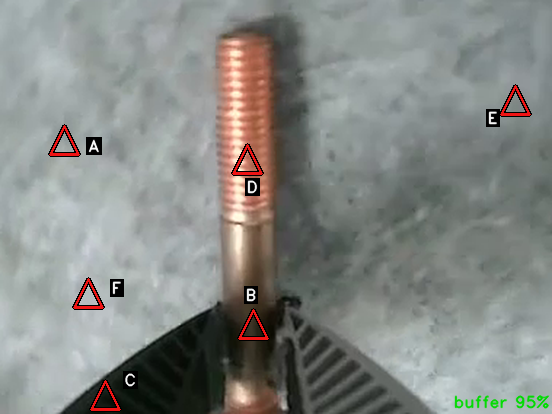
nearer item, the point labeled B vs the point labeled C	The point labeled C.
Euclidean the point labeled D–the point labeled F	45 millimeters.
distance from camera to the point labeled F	128 millimeters.
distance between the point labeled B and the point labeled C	31 millimeters.
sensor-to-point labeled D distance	110 millimeters.
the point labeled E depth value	116 millimeters.
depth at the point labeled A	112 millimeters.
